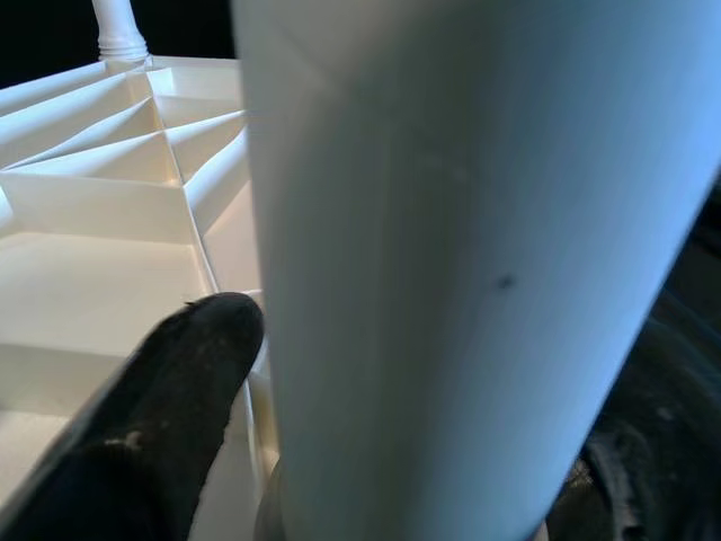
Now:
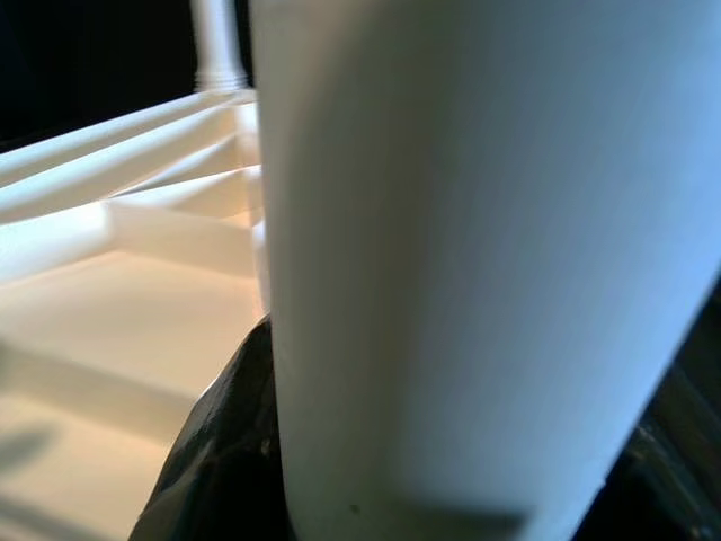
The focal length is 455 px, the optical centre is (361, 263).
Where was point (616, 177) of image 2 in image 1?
out of view
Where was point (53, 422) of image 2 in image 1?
out of view
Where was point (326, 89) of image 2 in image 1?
out of view
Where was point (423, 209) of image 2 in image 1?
out of view
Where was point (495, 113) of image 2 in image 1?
out of view
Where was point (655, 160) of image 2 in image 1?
out of view
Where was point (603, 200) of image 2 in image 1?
out of view
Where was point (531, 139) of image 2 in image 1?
out of view
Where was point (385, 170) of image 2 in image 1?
out of view
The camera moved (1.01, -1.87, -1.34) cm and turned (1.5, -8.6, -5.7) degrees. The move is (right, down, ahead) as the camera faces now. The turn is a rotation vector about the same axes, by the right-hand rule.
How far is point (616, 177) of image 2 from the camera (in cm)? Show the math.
Match in image 1: out of view, so can't triangulate
Estimated depth: about 4.4 cm
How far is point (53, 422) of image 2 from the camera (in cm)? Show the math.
Match in image 1: out of view, so can't triangulate
Estimated depth: about 16.7 cm
